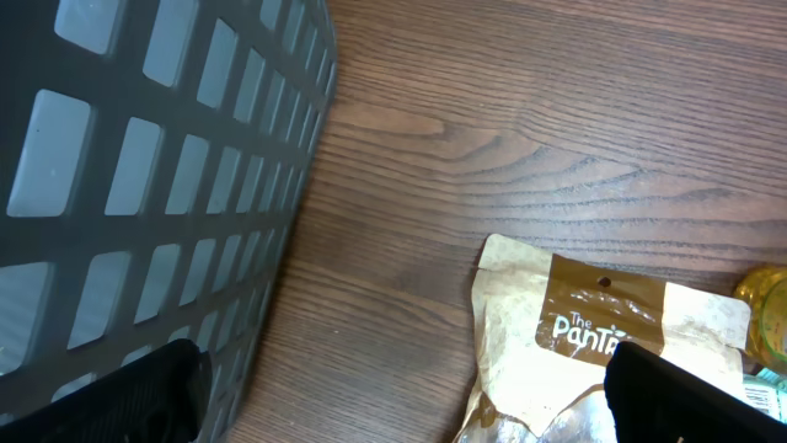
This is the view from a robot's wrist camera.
If the robot turned its wrist camera as little as possible so that the snack bag at (558, 308) just slipped out of view, would it turn left or right? Format: JSON
=> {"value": "left"}
To approach the yellow liquid bottle at (760, 289) from its side facing away from the gripper, should you come in from the right or left, in the camera's view? Format: JSON
=> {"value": "right"}
